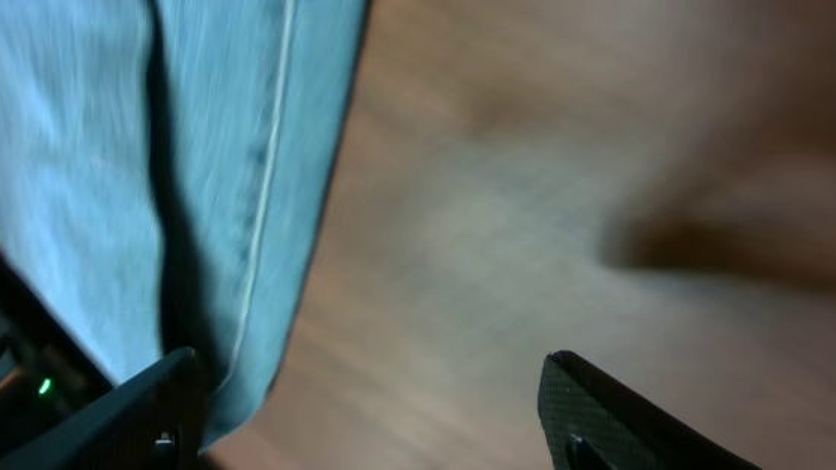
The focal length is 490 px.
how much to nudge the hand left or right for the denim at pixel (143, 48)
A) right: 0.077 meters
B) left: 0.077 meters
B
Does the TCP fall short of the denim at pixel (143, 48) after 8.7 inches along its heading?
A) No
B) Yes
A
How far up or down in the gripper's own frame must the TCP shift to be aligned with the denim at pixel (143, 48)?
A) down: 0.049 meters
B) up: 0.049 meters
B
